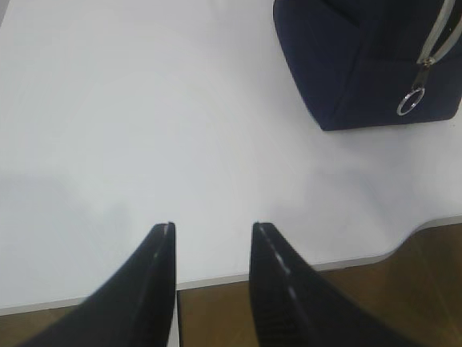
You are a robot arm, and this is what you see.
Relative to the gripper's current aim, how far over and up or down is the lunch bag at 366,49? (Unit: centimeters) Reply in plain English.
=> In the wrist camera view, aligning the jaws with the lunch bag at 366,49 takes a move of 12.8 centimetres right and 3.1 centimetres up.
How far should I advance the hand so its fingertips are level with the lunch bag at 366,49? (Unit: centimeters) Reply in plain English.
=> Moving straight along its axis, the tool tip reaches the level of the lunch bag at 366,49 after 23.6 centimetres.
